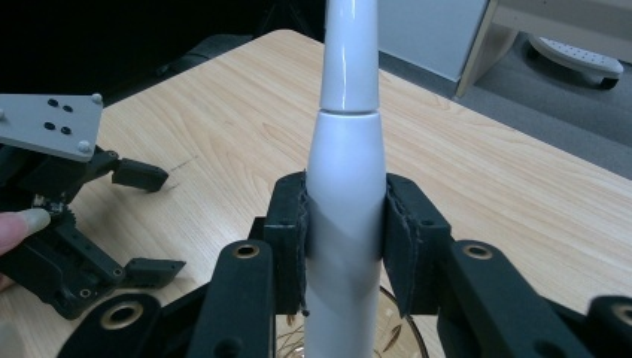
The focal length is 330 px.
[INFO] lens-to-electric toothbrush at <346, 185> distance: 0.086 meters
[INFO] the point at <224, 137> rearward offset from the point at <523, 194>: 0.050 meters
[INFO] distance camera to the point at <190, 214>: 0.282 meters
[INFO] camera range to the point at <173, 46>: 1.413 meters
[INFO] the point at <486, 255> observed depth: 0.067 meters
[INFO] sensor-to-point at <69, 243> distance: 0.192 meters
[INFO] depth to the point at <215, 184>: 0.305 meters
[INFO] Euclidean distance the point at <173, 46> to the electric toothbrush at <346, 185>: 1.579 meters
